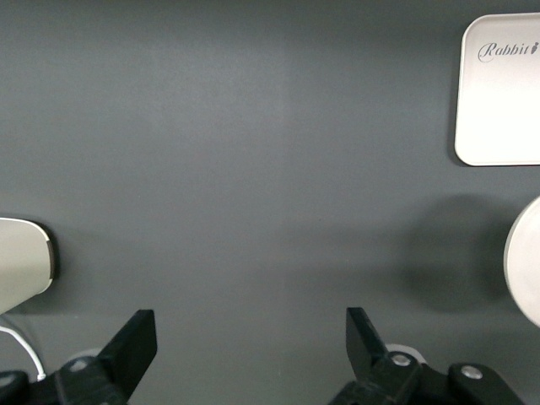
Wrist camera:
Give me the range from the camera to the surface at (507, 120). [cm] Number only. 51.0
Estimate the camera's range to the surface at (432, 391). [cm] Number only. 9.9
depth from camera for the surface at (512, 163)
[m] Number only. 0.520
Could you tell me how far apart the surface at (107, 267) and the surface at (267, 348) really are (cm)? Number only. 32.5
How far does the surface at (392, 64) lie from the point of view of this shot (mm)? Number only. 505
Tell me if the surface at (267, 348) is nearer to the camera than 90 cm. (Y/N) Y
